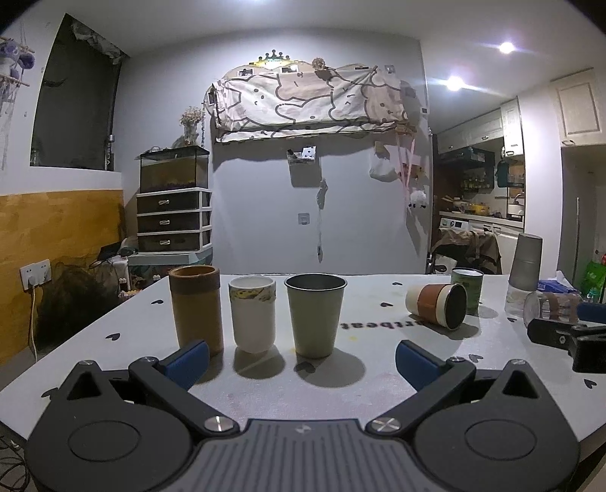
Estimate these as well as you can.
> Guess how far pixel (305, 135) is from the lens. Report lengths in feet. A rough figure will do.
4 feet
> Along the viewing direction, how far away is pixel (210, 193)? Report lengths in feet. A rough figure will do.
4 feet
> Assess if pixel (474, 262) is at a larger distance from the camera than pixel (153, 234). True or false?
true
